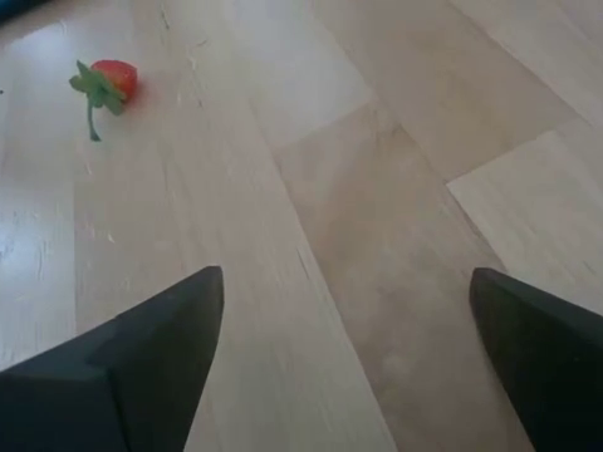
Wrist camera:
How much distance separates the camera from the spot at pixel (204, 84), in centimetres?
Estimated at 19.9 cm.
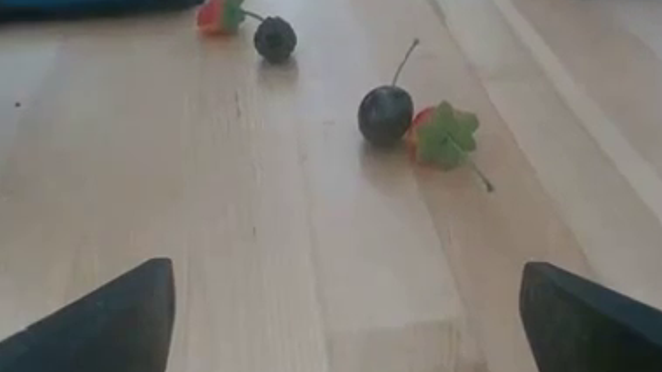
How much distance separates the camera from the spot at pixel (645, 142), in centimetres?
Estimated at 25.1 cm.
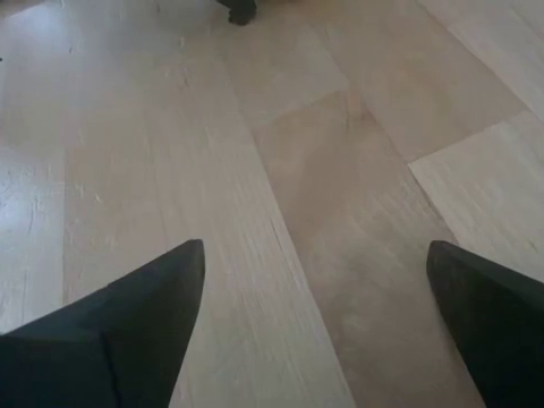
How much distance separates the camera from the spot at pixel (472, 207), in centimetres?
Estimated at 11.4 cm.
